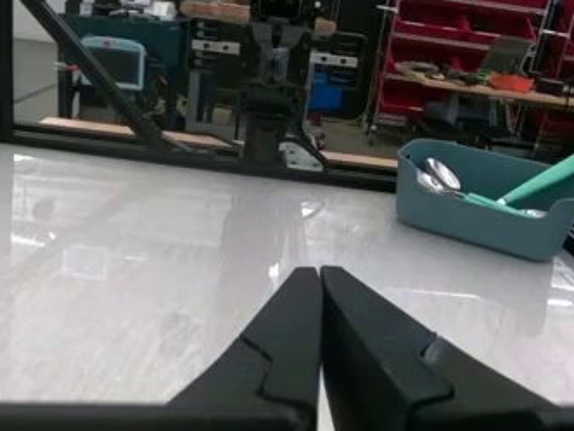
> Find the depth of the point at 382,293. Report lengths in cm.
Approximately 48.2 centimetres.
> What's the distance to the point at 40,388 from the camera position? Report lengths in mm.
Approximately 312 millimetres.
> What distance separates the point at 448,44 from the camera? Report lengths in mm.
Approximately 3528 millimetres.
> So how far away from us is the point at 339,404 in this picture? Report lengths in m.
Approximately 0.090 metres.
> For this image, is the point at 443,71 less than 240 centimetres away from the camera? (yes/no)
No.
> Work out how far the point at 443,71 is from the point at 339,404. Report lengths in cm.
Approximately 334.2 centimetres.
